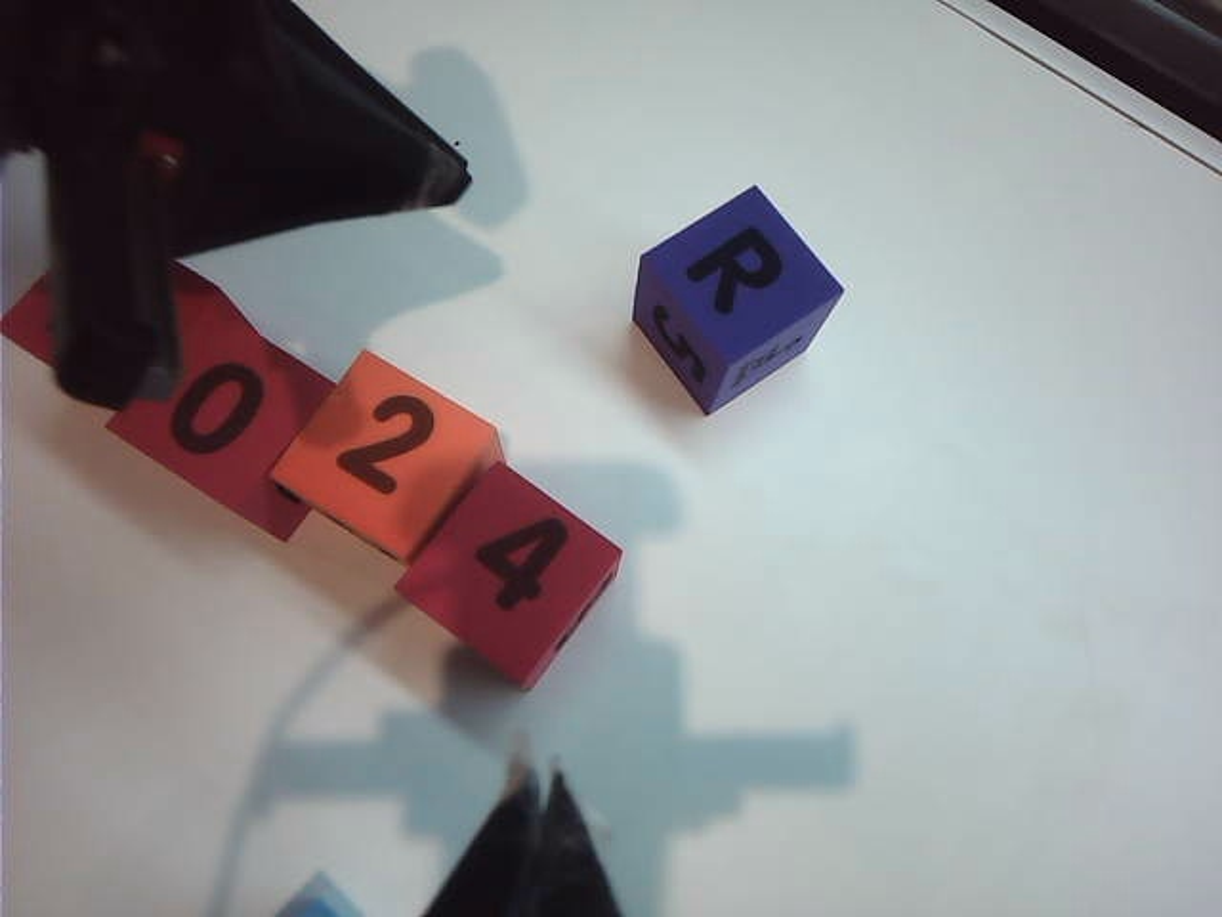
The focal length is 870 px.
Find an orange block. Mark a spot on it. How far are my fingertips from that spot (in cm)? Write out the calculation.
Where the fingertips would meet: at (540, 793), depth: about 9.6 cm
Orange block: at (388, 453), depth: about 27.2 cm
Ahead = object depth - fingertip depth = 27.2 - 9.6 = 17.6 cm
Right of the fingertips: about -6.4 cm
Down from the fingertips: about -3.8 cm
Distance = sqrt(ahead^2 + right^2 + down^2) = sqrt(17.6^2 + (-6.4)^2 + (-3.8)^2) = 19.1 cm
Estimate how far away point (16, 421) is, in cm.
32.0
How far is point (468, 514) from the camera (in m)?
0.268
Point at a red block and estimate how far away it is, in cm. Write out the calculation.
Pixel: (249, 396)
Edges: (186, 477), (272, 346)
Span in the image = sqrt((272 - 186)^2 + (477 - 346)^2) = 157 px
Physical span: about 4.8 cm
Distance = focal length * physical span / span in the image = 870 * 4.8 / 157 = 26.6 cm
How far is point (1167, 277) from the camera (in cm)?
36.2
